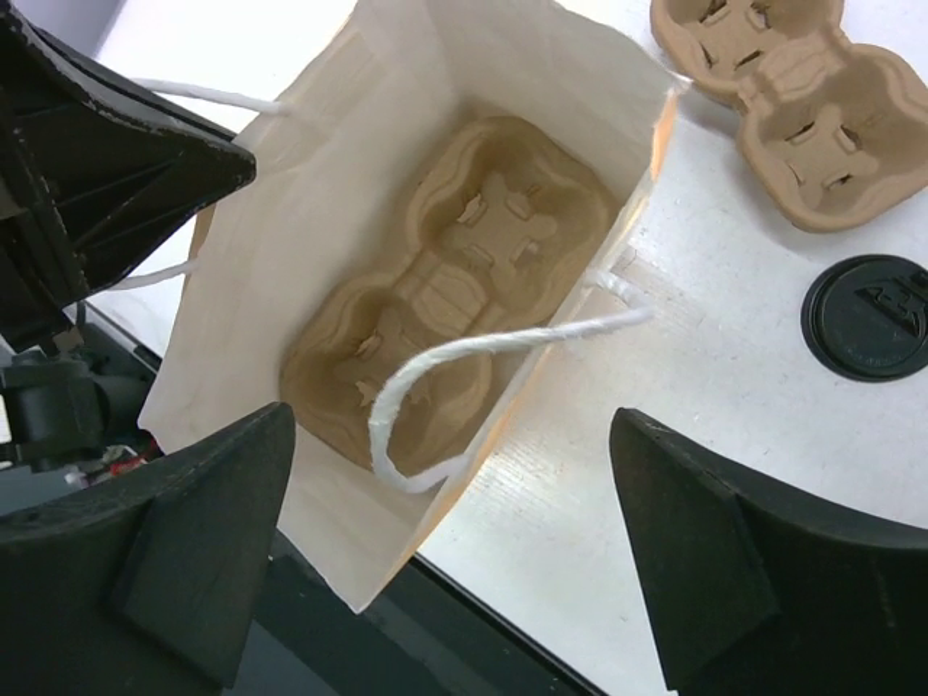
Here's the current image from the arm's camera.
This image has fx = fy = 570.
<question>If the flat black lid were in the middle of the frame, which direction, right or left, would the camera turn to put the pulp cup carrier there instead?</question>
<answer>Left.</answer>
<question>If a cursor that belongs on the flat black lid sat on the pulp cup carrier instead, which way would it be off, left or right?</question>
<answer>Left.</answer>
